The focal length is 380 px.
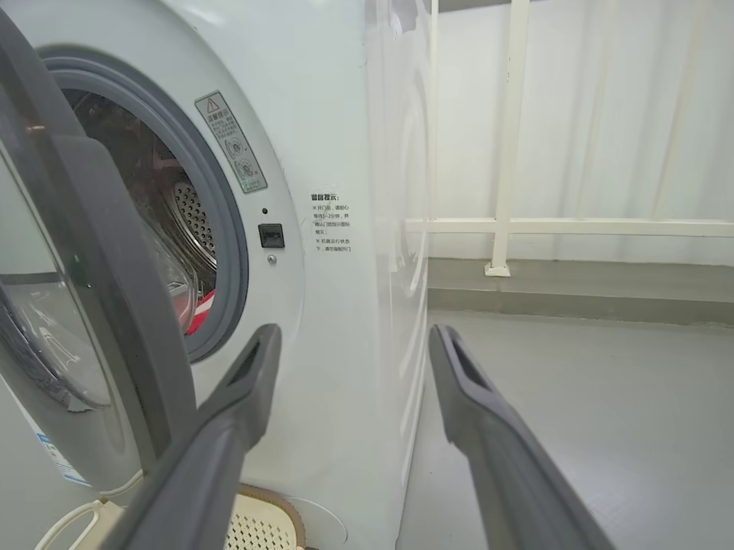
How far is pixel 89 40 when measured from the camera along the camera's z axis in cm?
28.1

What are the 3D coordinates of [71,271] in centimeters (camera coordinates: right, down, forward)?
(-13.3, -0.2, 15.7)

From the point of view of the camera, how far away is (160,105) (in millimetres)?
293

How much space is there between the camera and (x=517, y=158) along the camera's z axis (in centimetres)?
104.6

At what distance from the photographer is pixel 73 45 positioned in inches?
11.25

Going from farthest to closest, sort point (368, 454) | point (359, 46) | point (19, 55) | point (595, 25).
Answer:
point (595, 25)
point (368, 454)
point (359, 46)
point (19, 55)

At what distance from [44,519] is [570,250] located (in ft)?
4.491

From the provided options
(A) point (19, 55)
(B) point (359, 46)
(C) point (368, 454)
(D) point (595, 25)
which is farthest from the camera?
(D) point (595, 25)

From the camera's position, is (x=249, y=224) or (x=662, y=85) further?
(x=662, y=85)

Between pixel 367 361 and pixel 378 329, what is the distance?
0.113 ft

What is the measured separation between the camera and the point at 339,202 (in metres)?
0.277

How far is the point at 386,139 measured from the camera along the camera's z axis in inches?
11.86

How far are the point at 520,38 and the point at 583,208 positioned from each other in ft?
1.532

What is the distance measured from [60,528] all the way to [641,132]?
53.30 inches

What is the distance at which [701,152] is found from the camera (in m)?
0.946

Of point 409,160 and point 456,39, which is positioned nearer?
point 409,160

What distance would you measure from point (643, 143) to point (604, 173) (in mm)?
106

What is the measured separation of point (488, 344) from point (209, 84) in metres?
0.857

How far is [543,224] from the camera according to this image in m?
1.041

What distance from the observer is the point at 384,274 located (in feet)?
1.044

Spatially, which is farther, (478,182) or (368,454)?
(478,182)

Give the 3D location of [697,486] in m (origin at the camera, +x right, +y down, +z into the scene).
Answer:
(0.508, 0.325, 0.580)

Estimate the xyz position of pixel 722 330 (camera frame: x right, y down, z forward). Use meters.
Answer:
(0.869, 0.136, 0.934)
